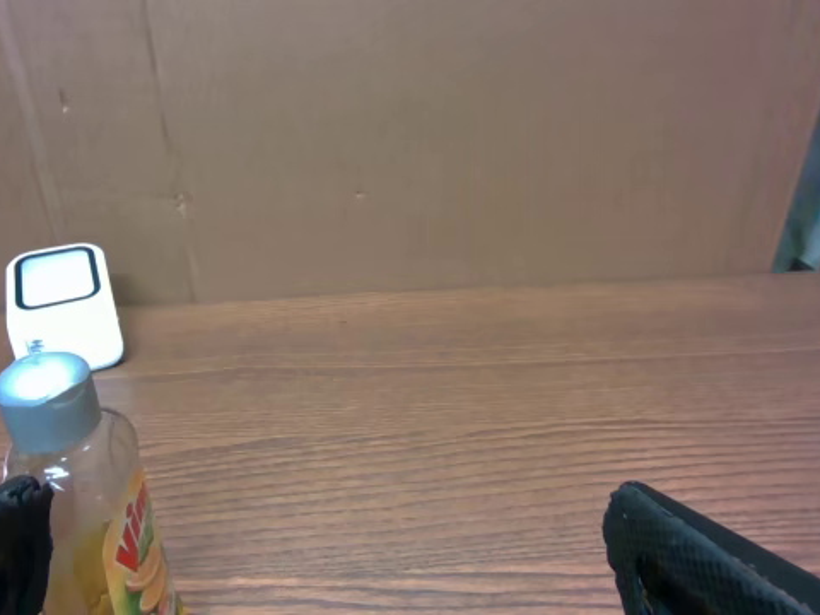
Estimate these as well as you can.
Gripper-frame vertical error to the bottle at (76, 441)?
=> down by 2.0 inches
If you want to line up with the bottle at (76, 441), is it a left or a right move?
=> left
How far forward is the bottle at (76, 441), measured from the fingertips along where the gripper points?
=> approximately 3.2 inches
